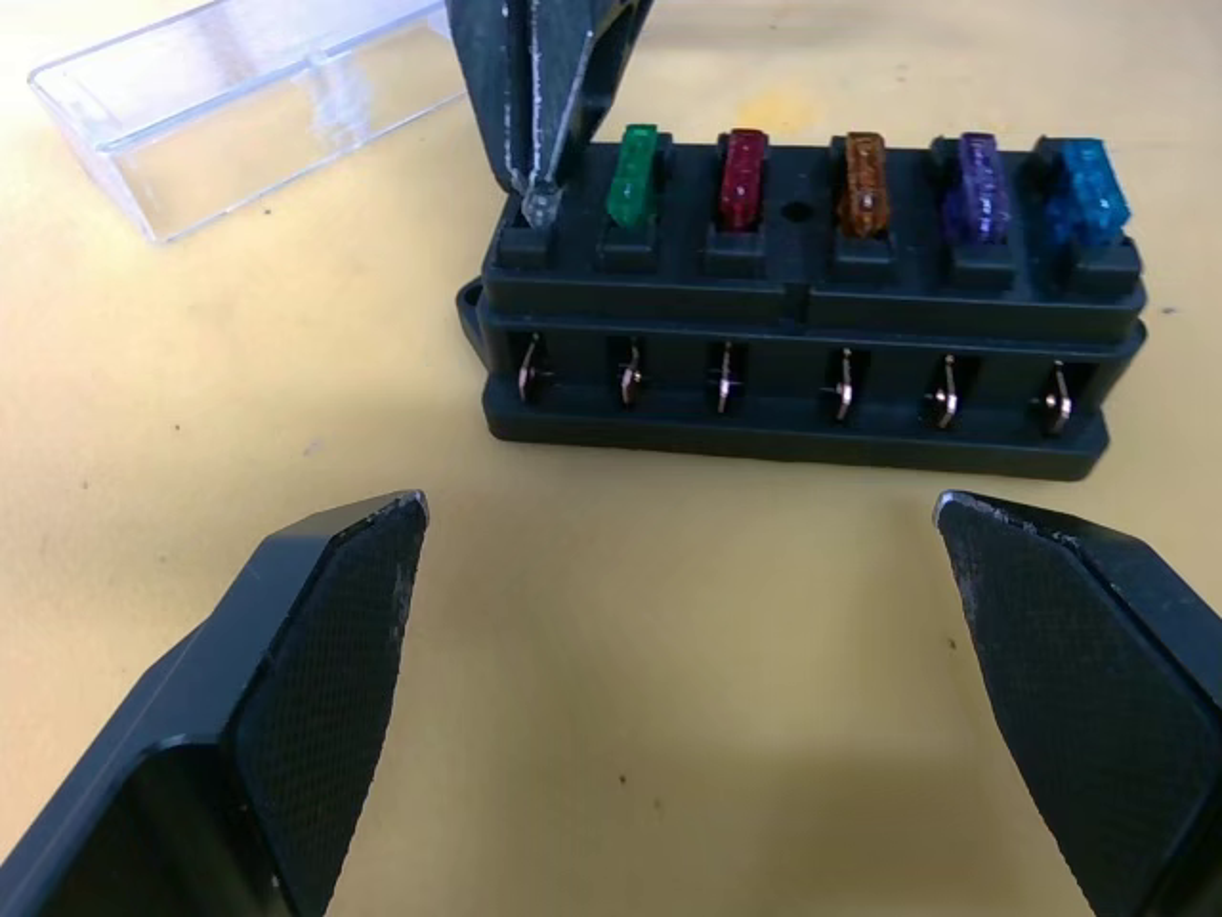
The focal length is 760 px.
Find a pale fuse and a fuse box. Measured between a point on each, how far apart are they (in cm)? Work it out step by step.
Pale fuse: pixel (539, 203), depth ≈ 11.2 cm
Fuse box: pixel (802, 323), depth ≈ 11.0 cm
Offset in the image plane ≈ 4.2 cm
Depth offset = 11.2 - 11.0 = 0.2 cm
Total distance = sqrt(offset in the image plane^2 + depth offset^2) = sqrt(4.2^2 + 0.2^2) = 4.2 cm
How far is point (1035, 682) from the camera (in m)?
0.08
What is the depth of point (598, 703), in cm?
9.9
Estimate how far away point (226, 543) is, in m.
0.12
